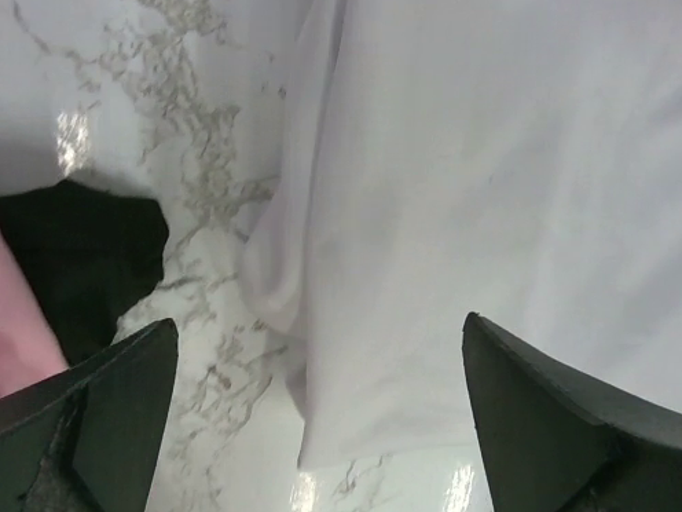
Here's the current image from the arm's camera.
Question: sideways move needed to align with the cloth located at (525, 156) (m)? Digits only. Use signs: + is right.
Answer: 0.084

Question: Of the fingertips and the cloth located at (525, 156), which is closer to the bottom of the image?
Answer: the fingertips

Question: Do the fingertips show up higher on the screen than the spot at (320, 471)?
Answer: yes

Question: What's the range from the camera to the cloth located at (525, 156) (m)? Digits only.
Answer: 0.219

